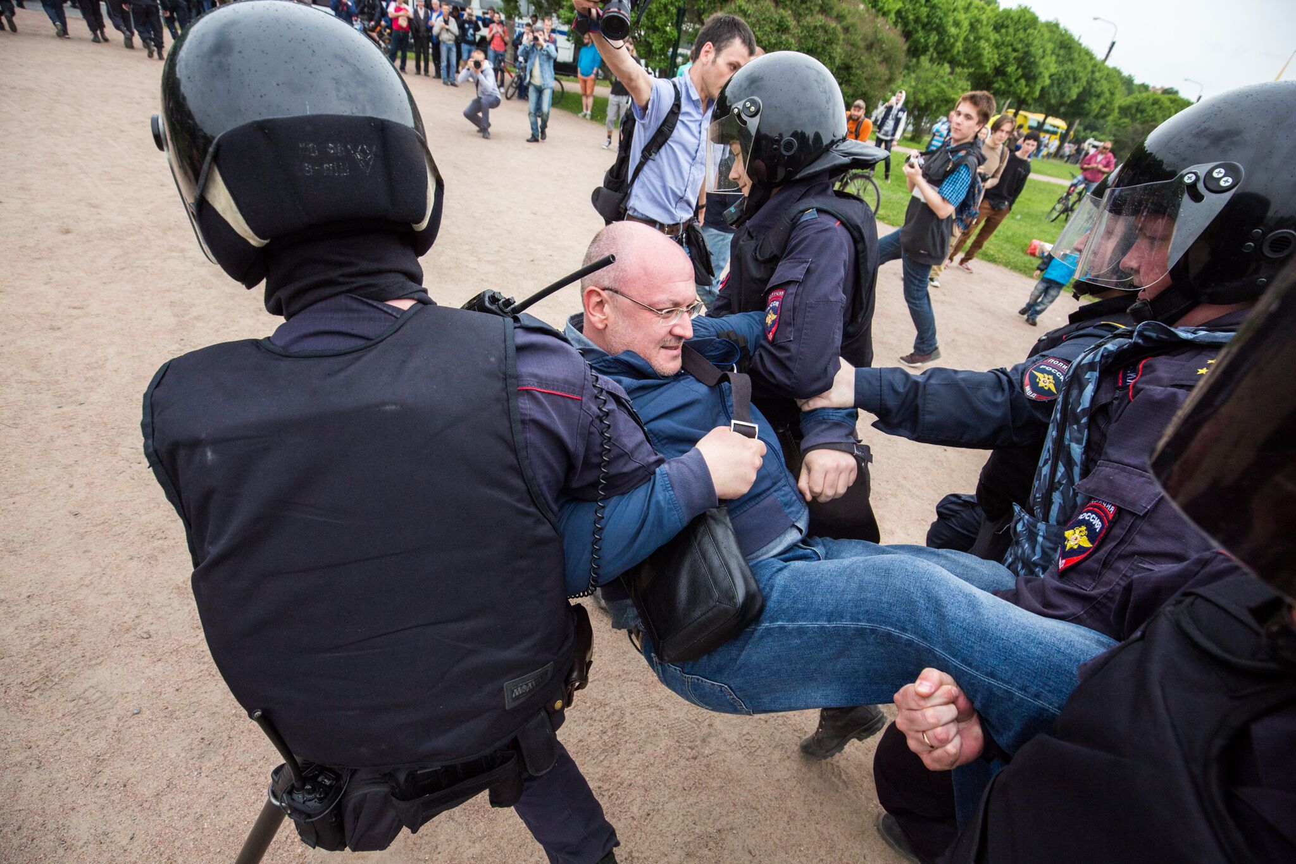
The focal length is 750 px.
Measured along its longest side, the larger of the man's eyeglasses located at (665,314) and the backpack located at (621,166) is the backpack.
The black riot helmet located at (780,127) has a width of 0.28 m.
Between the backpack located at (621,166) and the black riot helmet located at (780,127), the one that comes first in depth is the black riot helmet.
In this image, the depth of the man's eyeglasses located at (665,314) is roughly 1.17 m.
